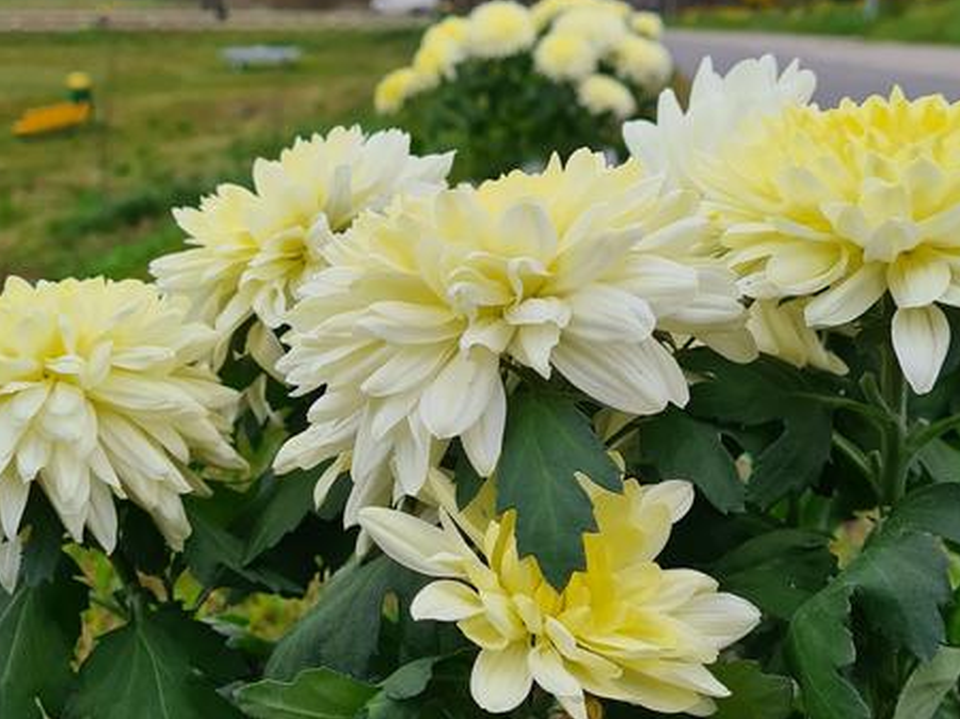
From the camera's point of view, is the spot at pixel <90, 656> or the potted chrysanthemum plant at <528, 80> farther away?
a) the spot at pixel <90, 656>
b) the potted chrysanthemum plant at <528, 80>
b) the potted chrysanthemum plant at <528, 80>
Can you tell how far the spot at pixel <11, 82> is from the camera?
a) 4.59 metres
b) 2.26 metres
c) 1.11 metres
b) 2.26 metres
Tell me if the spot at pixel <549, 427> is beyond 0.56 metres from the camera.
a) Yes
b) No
a) Yes
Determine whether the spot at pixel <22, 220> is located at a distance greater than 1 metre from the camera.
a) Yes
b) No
a) Yes
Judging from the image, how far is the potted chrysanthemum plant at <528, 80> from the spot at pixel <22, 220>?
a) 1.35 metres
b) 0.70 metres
b) 0.70 metres
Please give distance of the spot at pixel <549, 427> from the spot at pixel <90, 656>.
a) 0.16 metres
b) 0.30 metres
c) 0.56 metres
b) 0.30 metres
